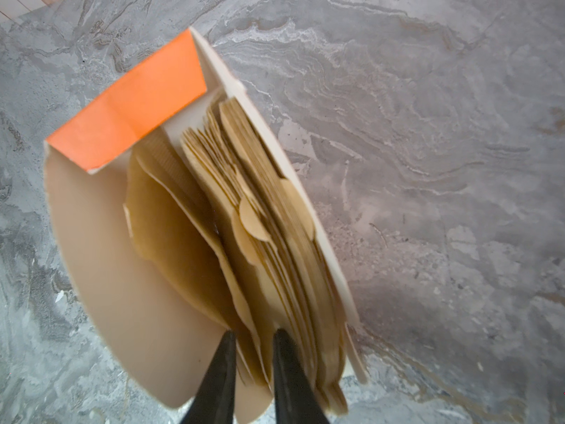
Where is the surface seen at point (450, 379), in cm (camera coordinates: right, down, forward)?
(7.9, 7.4, 12.5)

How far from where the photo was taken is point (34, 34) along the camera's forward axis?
0.326 m

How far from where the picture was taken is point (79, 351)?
0.601ft

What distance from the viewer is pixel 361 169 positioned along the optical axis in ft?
0.510

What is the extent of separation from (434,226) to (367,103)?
3.24 inches

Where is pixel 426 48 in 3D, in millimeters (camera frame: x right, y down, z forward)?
(89, -97, 161)

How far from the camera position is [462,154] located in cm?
14.4

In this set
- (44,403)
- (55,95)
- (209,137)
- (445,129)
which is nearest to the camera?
(209,137)

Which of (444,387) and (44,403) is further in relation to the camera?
(44,403)

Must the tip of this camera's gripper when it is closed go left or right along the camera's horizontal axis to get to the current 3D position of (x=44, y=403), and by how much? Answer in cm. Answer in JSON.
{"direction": "left", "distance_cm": 19.1}

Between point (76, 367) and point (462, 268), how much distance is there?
0.931 ft

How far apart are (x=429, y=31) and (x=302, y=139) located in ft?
0.327

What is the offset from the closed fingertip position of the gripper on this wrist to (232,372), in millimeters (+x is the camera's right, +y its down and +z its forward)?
(-3, -1, -20)

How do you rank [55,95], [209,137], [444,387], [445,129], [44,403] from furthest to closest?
1. [55,95]
2. [44,403]
3. [445,129]
4. [444,387]
5. [209,137]

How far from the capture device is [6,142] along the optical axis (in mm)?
287

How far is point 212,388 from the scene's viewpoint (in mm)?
64

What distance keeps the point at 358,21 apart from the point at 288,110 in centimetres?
7.7

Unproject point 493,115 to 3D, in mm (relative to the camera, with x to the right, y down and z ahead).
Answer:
(113, -49, 144)

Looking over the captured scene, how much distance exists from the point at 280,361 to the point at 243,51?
0.217 meters

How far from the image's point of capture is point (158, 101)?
67 millimetres

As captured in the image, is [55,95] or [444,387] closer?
[444,387]

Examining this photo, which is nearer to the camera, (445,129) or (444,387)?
(444,387)

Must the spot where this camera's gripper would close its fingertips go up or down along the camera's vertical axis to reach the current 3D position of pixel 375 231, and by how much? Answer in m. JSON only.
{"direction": "up", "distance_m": 0.038}

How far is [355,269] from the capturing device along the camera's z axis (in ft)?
0.475

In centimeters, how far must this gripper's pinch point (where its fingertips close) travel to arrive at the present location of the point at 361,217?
9.3

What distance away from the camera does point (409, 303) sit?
0.444 ft

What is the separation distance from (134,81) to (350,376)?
159 mm
